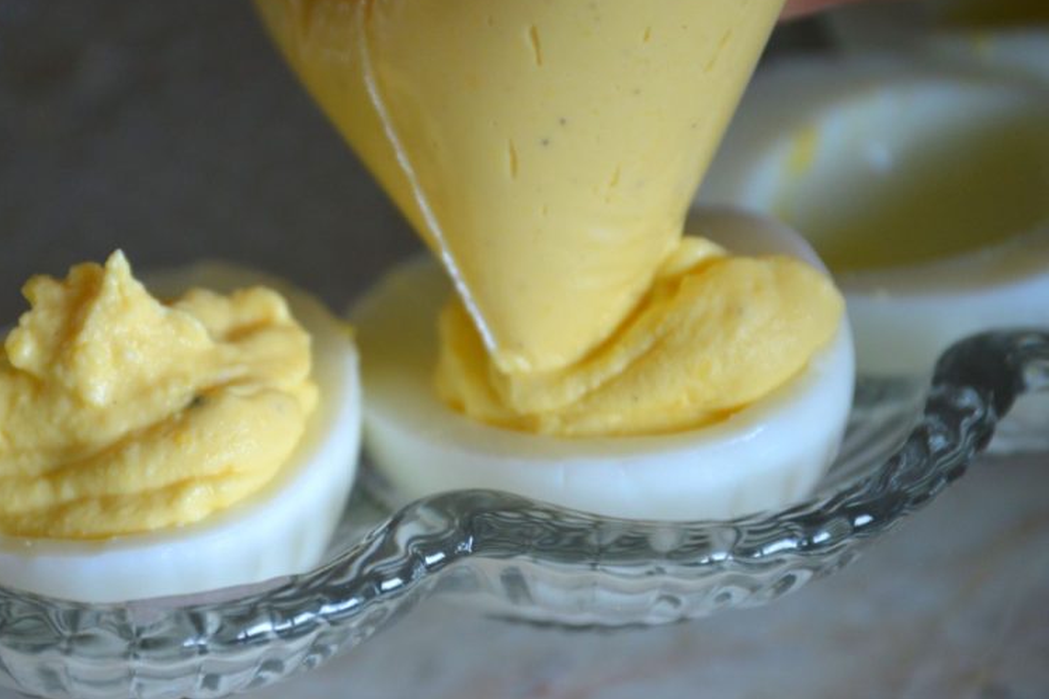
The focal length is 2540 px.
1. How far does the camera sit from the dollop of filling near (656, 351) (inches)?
It's about 10.0 inches away.
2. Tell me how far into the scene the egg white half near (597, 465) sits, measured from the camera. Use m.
It's about 0.253 meters away.
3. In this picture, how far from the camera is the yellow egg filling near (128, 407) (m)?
0.245 meters from the camera.
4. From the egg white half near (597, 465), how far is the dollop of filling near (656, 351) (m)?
I get 0.013 meters.
